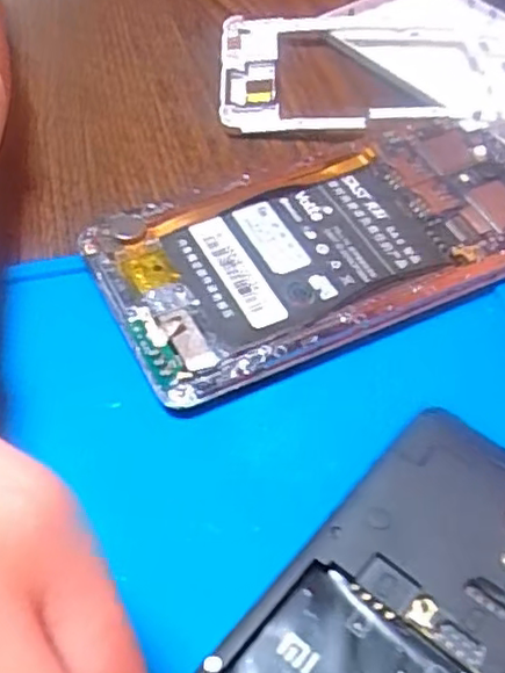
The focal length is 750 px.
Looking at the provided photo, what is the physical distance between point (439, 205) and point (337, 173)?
0.115ft

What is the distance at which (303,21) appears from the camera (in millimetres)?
303

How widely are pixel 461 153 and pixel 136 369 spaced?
13.0 cm

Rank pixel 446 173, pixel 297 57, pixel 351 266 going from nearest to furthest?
pixel 351 266 < pixel 446 173 < pixel 297 57

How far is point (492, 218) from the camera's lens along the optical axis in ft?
0.742

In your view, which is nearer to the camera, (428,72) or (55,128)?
(55,128)

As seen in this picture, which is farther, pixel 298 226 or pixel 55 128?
pixel 55 128

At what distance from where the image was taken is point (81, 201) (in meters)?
0.245

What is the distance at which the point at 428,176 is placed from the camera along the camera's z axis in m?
0.238

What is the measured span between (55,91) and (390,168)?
5.05 inches

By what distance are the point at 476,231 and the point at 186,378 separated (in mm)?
100

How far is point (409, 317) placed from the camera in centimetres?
20.9

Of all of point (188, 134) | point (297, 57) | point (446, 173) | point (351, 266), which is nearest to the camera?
point (351, 266)

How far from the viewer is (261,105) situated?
0.889 ft

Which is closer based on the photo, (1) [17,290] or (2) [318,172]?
(1) [17,290]

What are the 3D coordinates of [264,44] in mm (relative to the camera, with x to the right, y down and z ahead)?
(5, -117, 304)

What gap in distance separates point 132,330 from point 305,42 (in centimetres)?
16.6

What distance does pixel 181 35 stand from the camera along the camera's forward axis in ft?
1.017

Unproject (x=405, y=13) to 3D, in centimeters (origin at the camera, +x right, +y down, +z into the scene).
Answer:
(6.6, -13.9, 32.2)

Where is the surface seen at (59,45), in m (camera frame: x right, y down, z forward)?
(-0.077, -0.117, 0.307)

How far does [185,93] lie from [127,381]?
0.444ft

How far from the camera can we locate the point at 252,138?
26.8cm

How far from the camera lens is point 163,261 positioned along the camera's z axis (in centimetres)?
21.6
